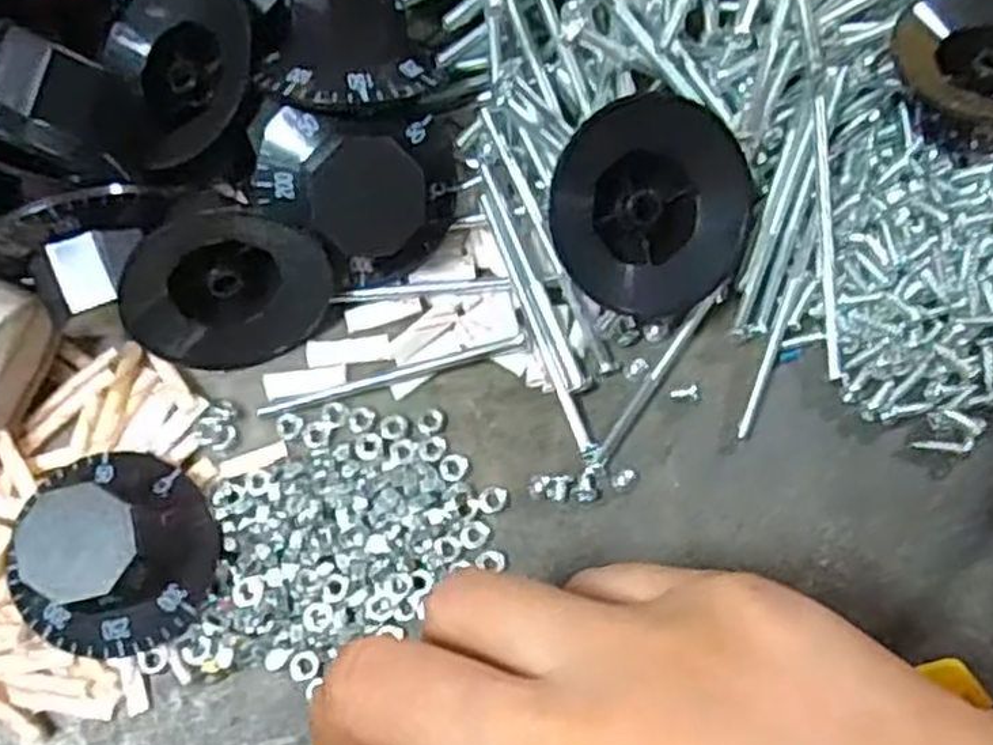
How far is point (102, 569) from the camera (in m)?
0.196
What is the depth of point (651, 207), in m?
0.211
